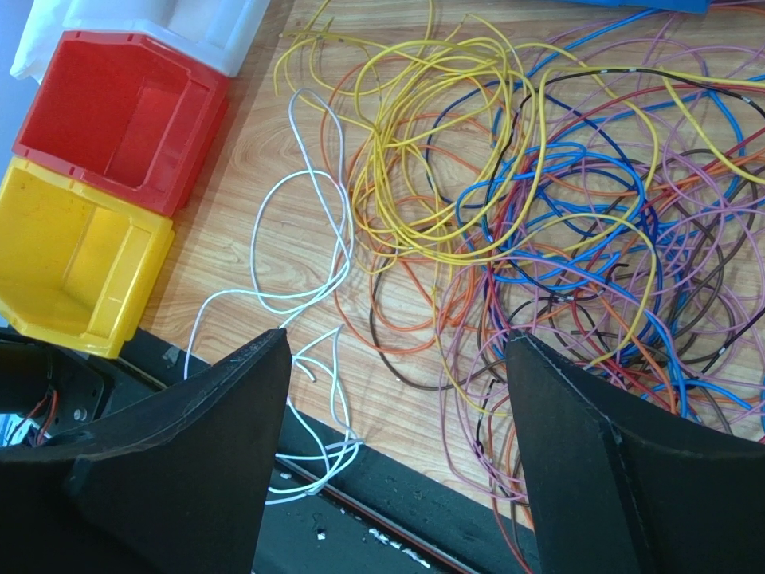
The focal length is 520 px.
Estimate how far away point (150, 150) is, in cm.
48.9
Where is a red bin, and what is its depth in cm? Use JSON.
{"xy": [129, 106], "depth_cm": 51.4}
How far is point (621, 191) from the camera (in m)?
0.26
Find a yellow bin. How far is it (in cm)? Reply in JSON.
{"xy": [69, 252], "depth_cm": 50.7}
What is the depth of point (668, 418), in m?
0.08
